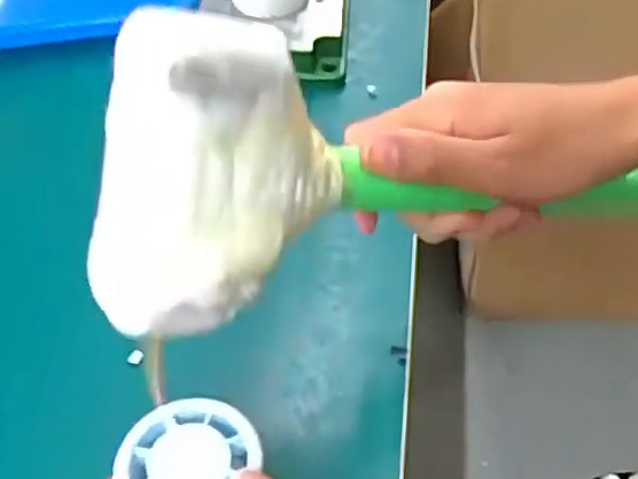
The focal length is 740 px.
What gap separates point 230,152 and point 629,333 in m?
1.167

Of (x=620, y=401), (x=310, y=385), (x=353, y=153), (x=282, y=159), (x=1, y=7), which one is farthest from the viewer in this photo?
(x=620, y=401)

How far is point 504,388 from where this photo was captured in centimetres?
128.9

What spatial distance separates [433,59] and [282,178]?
100.2 cm

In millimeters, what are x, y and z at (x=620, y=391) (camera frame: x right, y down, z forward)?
(518, 260, 1257)

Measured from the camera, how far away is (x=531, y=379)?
1.282m

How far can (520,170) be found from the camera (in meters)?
0.305

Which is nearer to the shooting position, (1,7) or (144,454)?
(144,454)

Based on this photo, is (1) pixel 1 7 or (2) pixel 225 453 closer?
(2) pixel 225 453

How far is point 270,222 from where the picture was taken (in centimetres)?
26.6

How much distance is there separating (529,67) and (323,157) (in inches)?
43.36

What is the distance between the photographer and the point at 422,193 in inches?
12.53

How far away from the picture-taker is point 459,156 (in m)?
0.302

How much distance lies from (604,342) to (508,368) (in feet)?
0.557

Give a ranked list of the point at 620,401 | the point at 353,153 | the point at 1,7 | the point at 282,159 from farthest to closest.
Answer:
the point at 620,401
the point at 1,7
the point at 353,153
the point at 282,159

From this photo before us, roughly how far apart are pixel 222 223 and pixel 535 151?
0.135 metres

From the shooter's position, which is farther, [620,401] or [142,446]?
[620,401]

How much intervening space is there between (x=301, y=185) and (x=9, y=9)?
58.6cm

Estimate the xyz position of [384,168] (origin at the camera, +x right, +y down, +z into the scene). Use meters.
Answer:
(0.027, -0.029, 0.300)

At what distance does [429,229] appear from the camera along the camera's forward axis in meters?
0.344

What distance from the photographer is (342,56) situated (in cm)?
56.1

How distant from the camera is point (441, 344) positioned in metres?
1.283

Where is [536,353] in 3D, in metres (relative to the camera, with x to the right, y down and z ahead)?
(0.378, 0.197, 1.278)
